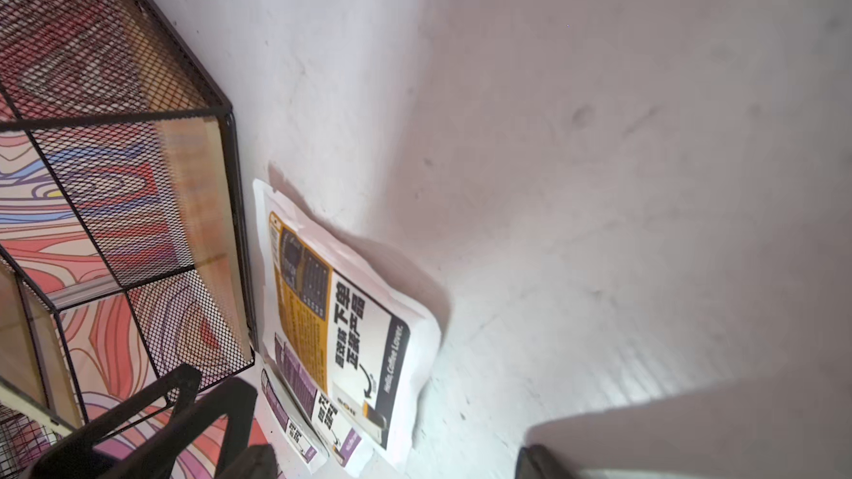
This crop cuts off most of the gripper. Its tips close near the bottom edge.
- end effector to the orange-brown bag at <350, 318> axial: 57 millimeters
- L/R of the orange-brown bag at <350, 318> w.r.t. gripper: Left
